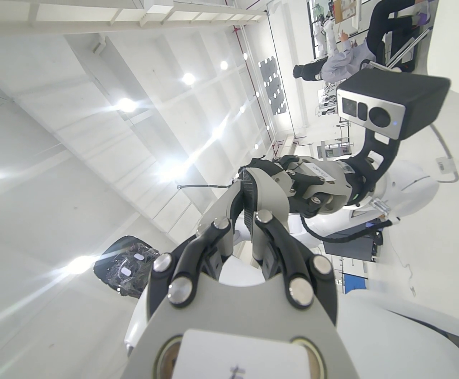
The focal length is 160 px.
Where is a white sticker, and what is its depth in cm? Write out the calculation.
Position in the image: (206, 354)
Opposite edges: (179, 354), (307, 354)
Apparent size = 307 − 179 = 128 px
Actual size ≈ 3.5 cm
Distance = focal length × actual size ÷ apparent size = 160 × 3.5 ÷ 128 = 4.4 cm
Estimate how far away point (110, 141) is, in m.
4.41
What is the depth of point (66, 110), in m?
3.88
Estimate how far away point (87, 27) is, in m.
3.51
